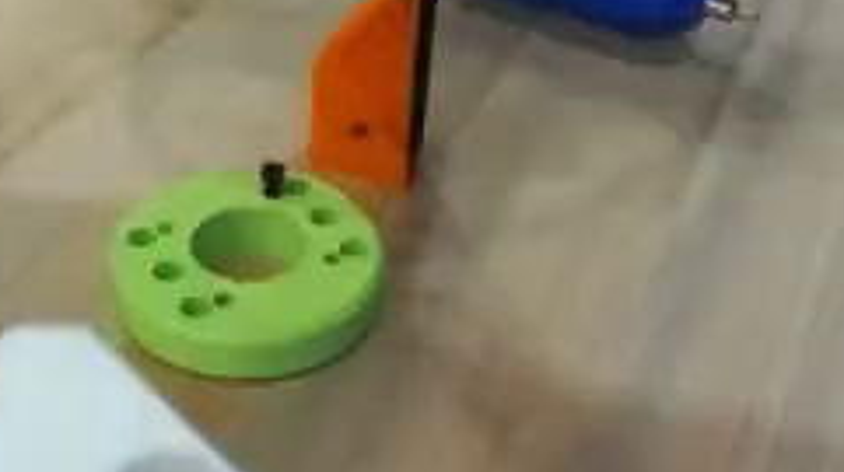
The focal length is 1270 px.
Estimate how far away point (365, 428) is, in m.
0.38
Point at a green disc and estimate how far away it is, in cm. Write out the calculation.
Pixel: (243, 267)
Edge pixels: (113, 276), (379, 276)
Size in pixels = 379 - 113 = 266 px
True size ≈ 8.4 cm
Depth = focal length * true size / size in pixels = 1270 * 8.4 / 266 = 40.1 cm
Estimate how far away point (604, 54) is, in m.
0.56
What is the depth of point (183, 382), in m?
0.39
